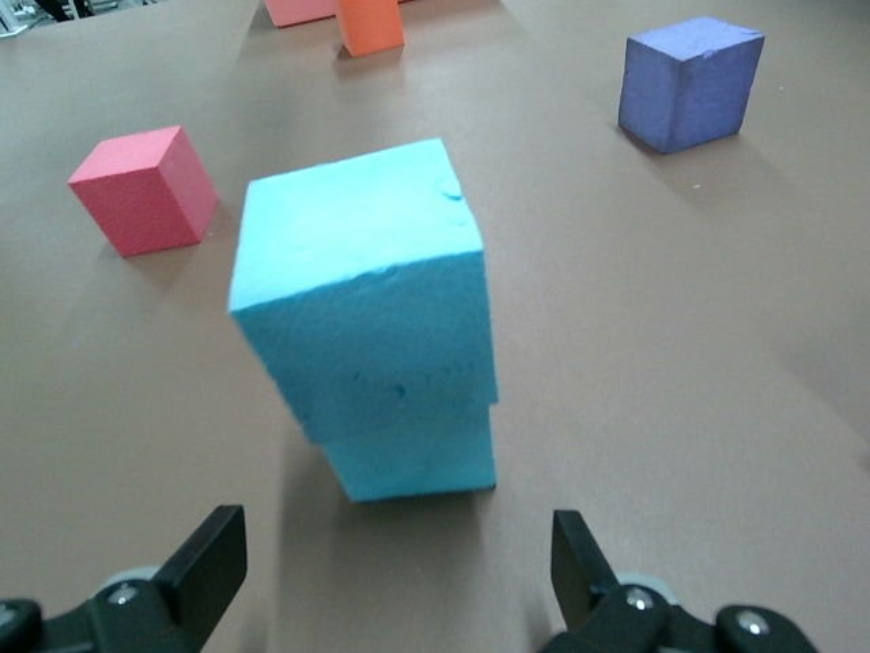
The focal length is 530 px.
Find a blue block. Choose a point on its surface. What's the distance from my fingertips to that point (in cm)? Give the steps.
Where the fingertips would meet: at (403, 520), depth ≈ 16.4 cm
Blue block: at (360, 302), depth ≈ 12.8 cm
Ahead = object depth - fingertip depth = 12.8 - 16.4 = -3.6 cm
Right of the fingertips ≈ -0.8 cm
Down from the fingertips ≈ -6.6 cm
Distance = √(ahead² + right² + down²) = √((-3.6)² + (-0.8)² + (-6.6)²) = 7.6 cm
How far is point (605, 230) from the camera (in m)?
0.31
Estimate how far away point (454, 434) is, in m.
0.18
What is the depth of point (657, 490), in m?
0.20
